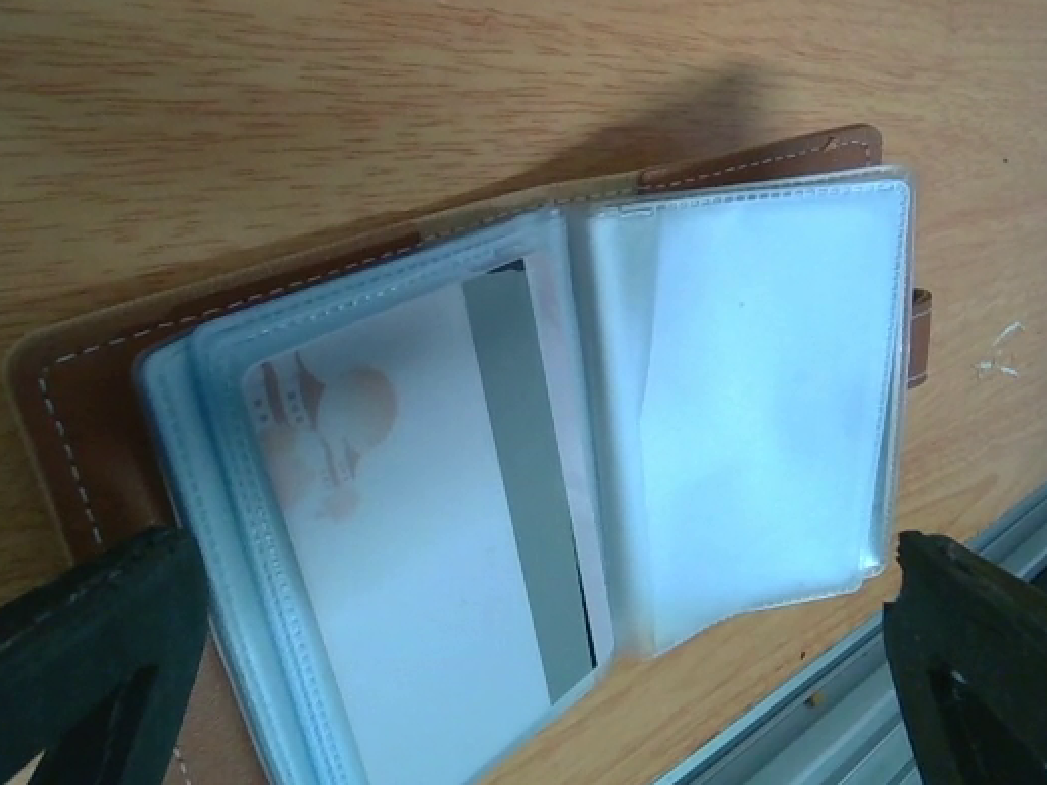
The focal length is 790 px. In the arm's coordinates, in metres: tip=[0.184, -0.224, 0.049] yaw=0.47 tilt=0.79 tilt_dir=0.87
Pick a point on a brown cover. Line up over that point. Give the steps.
Brown cover: pixel (69, 373)
Spot straight below the gripper: (404, 497)
Error right in the image ~ -0.040 m
Error up in the image ~ 0.025 m
Image right, in the arm's axes = (cos(yaw), sin(yaw)) = (cos(0.47), sin(0.47)) = (0.892, 0.453)
Image up, in the arm's axes = (-sin(yaw), cos(yaw)) = (-0.453, 0.892)
Move = error right * image right + error up * image up = -0.040 * (0.892, 0.453) + 0.025 * (-0.453, 0.892) = (-0.047, 0.004) m
New position = tip + move = (0.184, -0.224) + (-0.047, 0.004) = (0.137, -0.220) m
Length of the move = sqrt((-0.047)**2 + 0.004**2) = 0.047 m
Lined up to begin with (within 0.02 m)? 0.047 >= 0.02, so no
